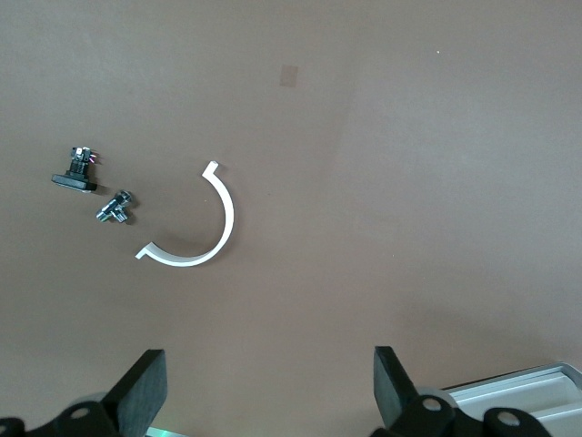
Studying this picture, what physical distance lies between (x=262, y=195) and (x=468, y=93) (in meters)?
0.338

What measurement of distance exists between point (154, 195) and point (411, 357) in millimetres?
500

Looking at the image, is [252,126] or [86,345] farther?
[86,345]

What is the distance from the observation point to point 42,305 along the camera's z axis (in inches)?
23.33

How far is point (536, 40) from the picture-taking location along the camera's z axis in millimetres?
491

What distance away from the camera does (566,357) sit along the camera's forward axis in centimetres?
58.6

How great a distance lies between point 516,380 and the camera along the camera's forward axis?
0.581m

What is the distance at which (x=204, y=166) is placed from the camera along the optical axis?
21.20 inches

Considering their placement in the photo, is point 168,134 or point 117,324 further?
point 117,324

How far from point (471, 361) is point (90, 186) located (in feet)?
2.235

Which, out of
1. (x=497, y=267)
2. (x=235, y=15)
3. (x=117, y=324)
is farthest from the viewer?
(x=117, y=324)

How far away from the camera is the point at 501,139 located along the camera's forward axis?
1.704ft

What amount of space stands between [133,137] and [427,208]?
46.3 centimetres

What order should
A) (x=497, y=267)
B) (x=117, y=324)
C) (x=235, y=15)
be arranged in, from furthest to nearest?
1. (x=117, y=324)
2. (x=497, y=267)
3. (x=235, y=15)

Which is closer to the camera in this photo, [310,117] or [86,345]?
[310,117]

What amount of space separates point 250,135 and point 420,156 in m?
0.257

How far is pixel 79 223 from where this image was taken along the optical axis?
1.842 ft

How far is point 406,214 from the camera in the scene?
21.50 inches

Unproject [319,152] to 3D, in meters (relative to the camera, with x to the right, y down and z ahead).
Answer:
(0.039, -0.105, 0.530)

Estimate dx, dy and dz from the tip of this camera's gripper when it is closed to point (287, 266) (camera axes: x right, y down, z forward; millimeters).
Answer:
(1, 8, 404)

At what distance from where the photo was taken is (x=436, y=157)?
527 millimetres

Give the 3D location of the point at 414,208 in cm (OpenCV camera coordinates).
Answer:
(18.6, -2.2, 54.4)

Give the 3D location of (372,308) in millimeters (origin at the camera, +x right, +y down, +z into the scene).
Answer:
(129, 141, 579)

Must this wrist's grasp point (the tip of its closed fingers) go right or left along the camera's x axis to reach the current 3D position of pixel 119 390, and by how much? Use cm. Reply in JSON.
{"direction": "left", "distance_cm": 4.8}

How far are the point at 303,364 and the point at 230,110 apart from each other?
432 mm

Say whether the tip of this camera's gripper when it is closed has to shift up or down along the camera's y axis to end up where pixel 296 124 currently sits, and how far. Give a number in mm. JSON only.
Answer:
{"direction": "up", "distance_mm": 208}

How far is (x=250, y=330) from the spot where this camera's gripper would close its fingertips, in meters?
0.449
